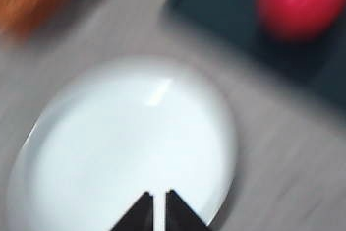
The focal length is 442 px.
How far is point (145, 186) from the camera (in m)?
0.380
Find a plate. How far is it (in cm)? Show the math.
Pixel: (121, 160)
Edge pixels: (12, 173), (235, 162)
Span in pixels = sqrt((235 - 12)^2 + (173 - 162)^2) = 223 px
Physical span: about 19.4 cm
Depth = focal length * physical span / span in pixels = 442 * 19.4 / 223 = 38.5 cm
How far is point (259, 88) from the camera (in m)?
0.418
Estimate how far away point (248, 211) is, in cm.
36.0
